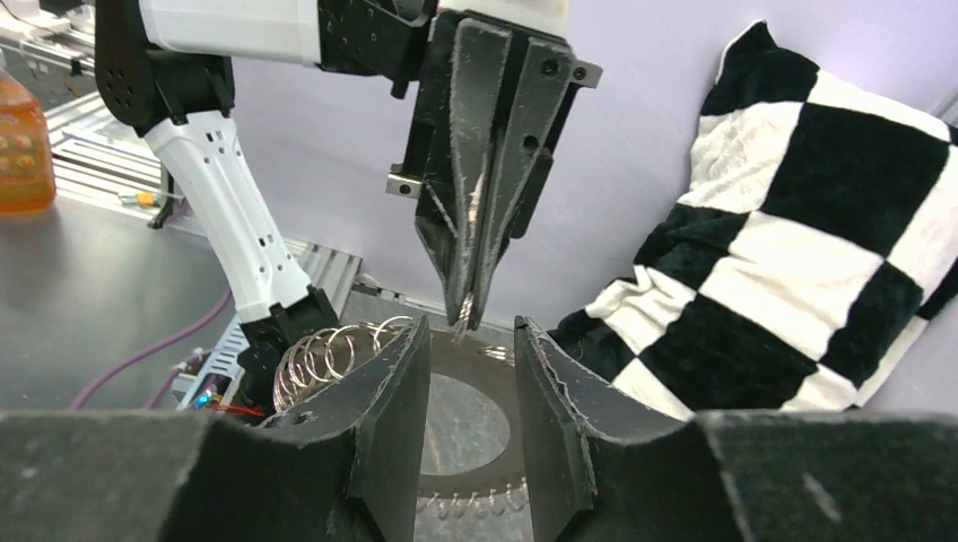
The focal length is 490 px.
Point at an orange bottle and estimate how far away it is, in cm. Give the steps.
Position in the image: (28, 186)
Edge pixels: (27, 89), (27, 211)
Apparent span = 211 - 89 = 122 px
Actual span ≈ 15.6 cm
Depth = focal length · actual span / apparent span = 490 · 15.6 / 122 = 62.7 cm
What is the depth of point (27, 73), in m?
0.97
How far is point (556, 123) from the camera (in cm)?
24.0
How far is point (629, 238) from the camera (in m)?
0.80
